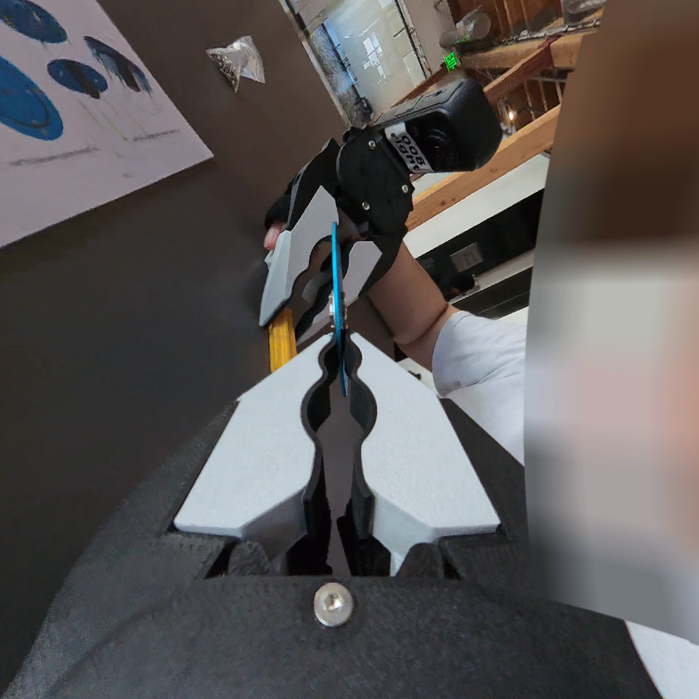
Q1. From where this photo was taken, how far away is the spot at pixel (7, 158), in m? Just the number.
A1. 0.135

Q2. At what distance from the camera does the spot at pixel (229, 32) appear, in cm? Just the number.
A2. 42.7

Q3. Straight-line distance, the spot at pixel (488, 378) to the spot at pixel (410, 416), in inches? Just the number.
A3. 14.0

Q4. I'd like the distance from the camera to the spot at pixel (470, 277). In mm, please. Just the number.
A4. 4974

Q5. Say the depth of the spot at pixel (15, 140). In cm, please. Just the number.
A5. 14.0

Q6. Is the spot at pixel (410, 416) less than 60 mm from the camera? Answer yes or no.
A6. No.

